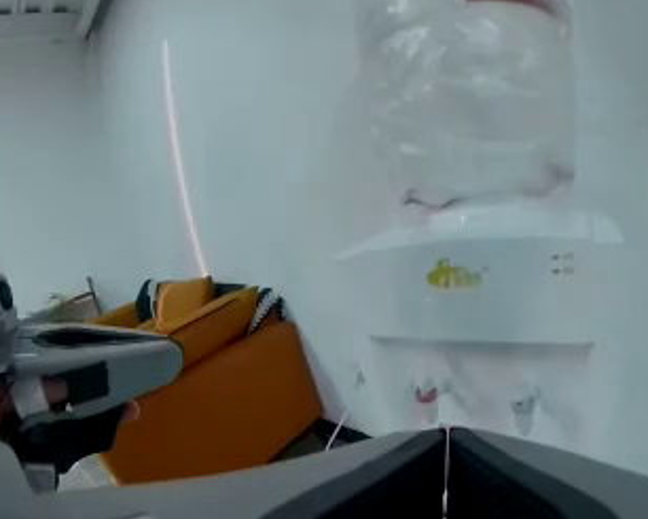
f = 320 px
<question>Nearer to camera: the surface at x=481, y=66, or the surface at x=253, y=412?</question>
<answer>surface at x=481, y=66</answer>
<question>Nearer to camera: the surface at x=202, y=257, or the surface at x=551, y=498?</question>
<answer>surface at x=551, y=498</answer>
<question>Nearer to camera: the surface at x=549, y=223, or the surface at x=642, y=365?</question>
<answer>surface at x=549, y=223</answer>
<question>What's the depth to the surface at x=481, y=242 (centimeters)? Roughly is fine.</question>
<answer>24</answer>
